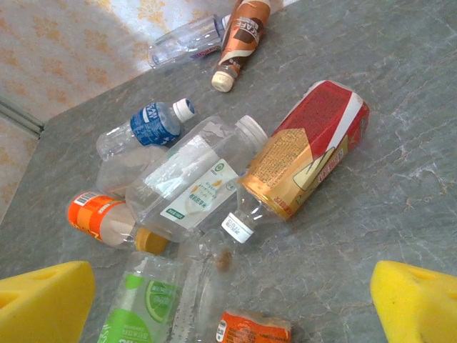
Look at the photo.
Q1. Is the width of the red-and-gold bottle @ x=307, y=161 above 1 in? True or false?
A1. true

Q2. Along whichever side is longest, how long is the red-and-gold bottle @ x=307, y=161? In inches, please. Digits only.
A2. 7.1

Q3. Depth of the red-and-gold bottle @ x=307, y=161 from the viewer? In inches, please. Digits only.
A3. 10.1

